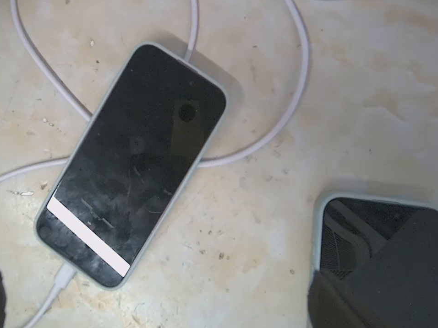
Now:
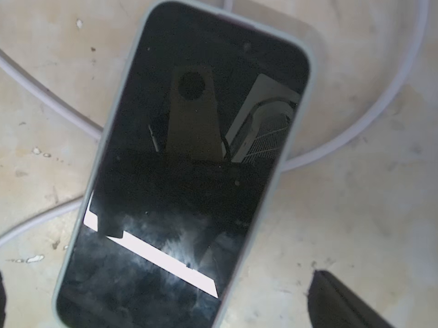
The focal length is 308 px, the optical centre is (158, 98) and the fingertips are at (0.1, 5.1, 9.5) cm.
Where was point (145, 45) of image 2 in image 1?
[129, 68]
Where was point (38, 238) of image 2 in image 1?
[32, 179]
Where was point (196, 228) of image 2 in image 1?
[138, 190]
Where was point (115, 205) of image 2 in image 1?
[89, 164]
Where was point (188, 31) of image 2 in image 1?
[157, 65]
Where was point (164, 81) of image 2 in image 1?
[136, 93]
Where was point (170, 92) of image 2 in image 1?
[139, 100]
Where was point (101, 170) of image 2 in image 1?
[85, 142]
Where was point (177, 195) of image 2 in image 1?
[131, 165]
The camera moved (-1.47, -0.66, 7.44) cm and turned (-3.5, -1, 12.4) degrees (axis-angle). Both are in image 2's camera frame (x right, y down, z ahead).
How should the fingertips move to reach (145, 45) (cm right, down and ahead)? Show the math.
Same point in image 1: (129, 68)
Lens distortion: small, but non-square pixels can throw off triangulation
Depth: about 13.5 cm
Right of the camera: about -0.6 cm
Down from the camera: about -2.1 cm
From the fingertips = (right, down, depth) - fingertips = (-0.6, -2.1, 13.5) - (0.1, 5.1, 9.5) = (-0.7, -7.2, 4.0) cm
Between the fingers? no
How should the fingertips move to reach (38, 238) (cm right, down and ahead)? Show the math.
Same point in image 1: (32, 179)
Lens distortion: small
Corrected for the turn = (32, 179) rotated by (3.5, 1, -12.4) degrees = (58, 183)
Shift in y = 183 - 238 = -55 px
Pixels from centre = 183 - 98 = 85 px
Depth = (focal length * move down - pixels from centre * move ahead) / shift = (308 * (-0.66) - 85 * 7.44) / (-55) = (-203.28 - 632.4) / (-55) = -835.68 / (-55) = 15.2 cm
Right of the camera: about -5.9 cm
Down from the camera: about 6.4 cm
From the fingertips = (right, down, depth) - fingertips = (-5.9, 6.4, 15.2) - (0.1, 5.1, 9.5) = (-6.0, 1.3, 5.7) cm
Between the fingers? no
